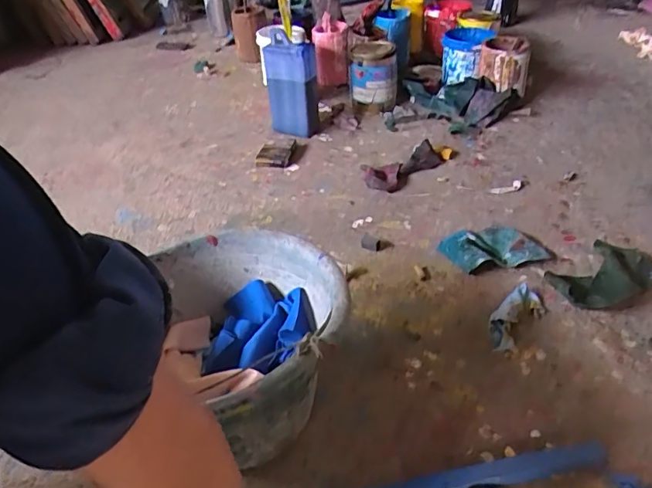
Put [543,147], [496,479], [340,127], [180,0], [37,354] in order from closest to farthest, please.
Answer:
[37,354] → [496,479] → [543,147] → [340,127] → [180,0]

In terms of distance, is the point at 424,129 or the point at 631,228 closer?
the point at 631,228

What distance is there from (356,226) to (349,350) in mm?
280

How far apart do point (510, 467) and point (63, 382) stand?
0.448m

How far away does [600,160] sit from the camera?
100.6 cm

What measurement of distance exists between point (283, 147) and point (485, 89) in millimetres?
474

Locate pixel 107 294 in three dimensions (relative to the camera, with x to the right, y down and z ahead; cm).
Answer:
(-8.4, 1.9, 19.8)

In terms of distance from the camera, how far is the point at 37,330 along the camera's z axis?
0.592ft

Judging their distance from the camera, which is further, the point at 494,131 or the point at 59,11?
the point at 59,11

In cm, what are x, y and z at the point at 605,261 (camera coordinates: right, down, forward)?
(39.4, 2.5, 73.0)

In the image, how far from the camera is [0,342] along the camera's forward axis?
17.4 centimetres

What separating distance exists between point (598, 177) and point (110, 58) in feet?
4.885

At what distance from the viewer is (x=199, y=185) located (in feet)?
3.356

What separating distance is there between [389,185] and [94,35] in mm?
1394

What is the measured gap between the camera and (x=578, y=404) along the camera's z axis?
56.0cm

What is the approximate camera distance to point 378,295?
72.3 cm

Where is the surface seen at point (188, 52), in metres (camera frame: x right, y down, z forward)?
(-0.433, -0.605, 1.625)

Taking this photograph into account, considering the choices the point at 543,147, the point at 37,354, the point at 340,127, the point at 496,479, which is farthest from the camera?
the point at 340,127

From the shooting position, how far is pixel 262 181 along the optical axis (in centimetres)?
101.0

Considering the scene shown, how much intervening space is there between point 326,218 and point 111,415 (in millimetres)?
705

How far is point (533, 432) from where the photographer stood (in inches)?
21.15

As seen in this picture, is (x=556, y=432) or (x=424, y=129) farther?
(x=424, y=129)

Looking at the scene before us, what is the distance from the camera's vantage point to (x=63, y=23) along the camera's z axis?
1757 millimetres
